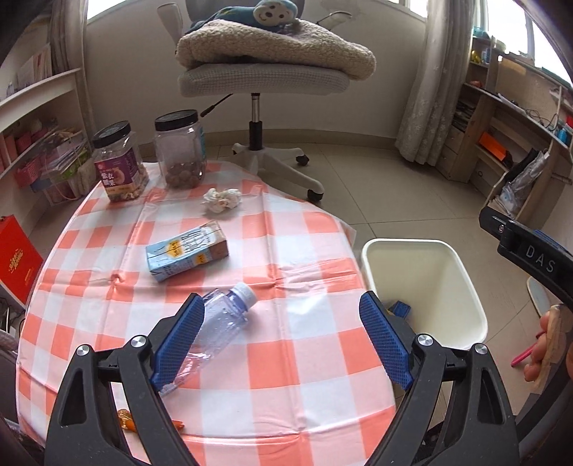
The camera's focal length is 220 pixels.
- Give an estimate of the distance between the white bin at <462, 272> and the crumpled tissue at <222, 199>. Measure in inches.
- Approximately 18.4 inches.
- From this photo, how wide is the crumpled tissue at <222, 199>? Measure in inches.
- Approximately 1.5 inches.
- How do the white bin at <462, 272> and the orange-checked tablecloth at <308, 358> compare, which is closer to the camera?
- The orange-checked tablecloth.
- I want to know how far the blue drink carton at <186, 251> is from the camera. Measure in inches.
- Approximately 11.2 inches.
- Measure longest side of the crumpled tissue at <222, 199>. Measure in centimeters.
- Approximately 6.7 centimeters.
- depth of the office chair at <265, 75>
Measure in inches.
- Approximately 15.8 inches.
